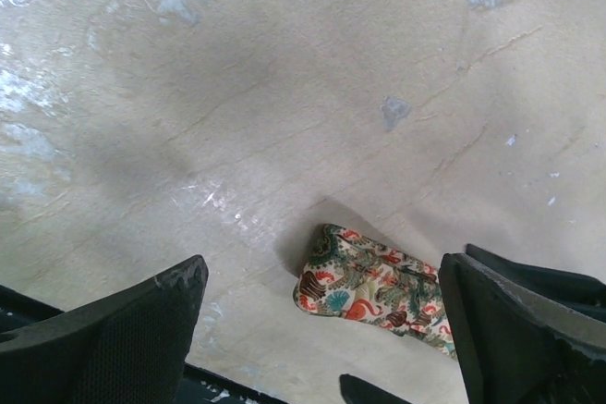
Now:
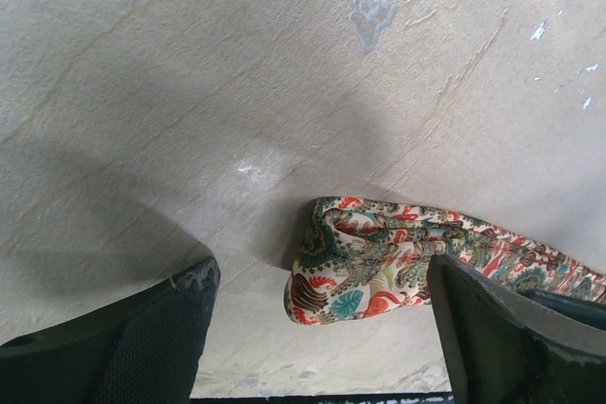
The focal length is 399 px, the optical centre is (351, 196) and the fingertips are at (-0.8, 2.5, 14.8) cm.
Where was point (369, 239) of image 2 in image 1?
[362, 251]
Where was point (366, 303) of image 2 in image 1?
[350, 304]
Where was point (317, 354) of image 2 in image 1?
[308, 363]
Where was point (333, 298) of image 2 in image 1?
[329, 291]
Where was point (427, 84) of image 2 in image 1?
[426, 160]
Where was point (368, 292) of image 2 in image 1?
[353, 296]
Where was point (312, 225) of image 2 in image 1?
[323, 235]
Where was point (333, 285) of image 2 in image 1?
[331, 280]
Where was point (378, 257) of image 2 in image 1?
[366, 265]
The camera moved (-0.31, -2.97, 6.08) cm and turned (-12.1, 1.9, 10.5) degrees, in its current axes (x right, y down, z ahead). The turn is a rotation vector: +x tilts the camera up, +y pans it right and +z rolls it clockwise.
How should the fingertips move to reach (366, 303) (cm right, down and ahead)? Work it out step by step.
Match in image 1: (350, 304)
Lens distortion: small
Without the rotation = (350, 304) rotated by (12.1, -1.9, -10.5) degrees = (349, 217)
Parallax in y = 217 - 303 = -86 px
Pixels from centre = 217 - 196 = 21 px
Depth = (focal length × move down - pixels from centre × move ahead) / parallax = (399 × (-2.97) - 21 × 6.08) / (-86) = (-1185.03 - 127.68) / (-86) = -1312.71 / (-86) = 15.3 cm
Right of the camera = (x - centre x) × depth / focal length = (366 - 351) × 15.3 / 399 = 0.6 cm
Down from the camera = (y - centre y) × depth / focal length = (303 - 196) × 15.3 / 399 = 4.1 cm
Offset = (right, down, depth) - fingertips = (0.6, 4.1, 15.3) - (-0.8, 2.5, 14.8) = (1.4, 1.6, 0.5) cm
Is that point where the fingertips would close? maybe
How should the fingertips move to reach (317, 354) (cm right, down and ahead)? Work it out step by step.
Match in image 1: (308, 363)
Lens distortion: small
Without the rotation = (308, 363) rotated by (12.1, -1.9, -10.5) degrees = (320, 277)
Parallax in y = 277 - 354 = -77 px
Pixels from centre = 277 - 196 = 81 px
Depth = (focal length × move down - pixels from centre × move ahead) / parallax = (399 × (-2.97) - 81 × 6.08) / (-77) = (-1185.03 - 492.48) / (-77) = -1677.51 / (-77) = 21.8 cm
Right of the camera = (x - centre x) × depth / focal length = (317 - 351) × 21.8 / 399 = -1.9 cm
Down from the camera = (y - centre y) × depth / focal length = (354 - 196) × 21.8 / 399 = 8.6 cm
Offset = (right, down, depth) - fingertips = (-1.9, 8.6, 21.8) - (-0.8, 2.5, 14.8) = (-1.1, 6.1, 7.0) cm
Is that point where the fingertips would close? no
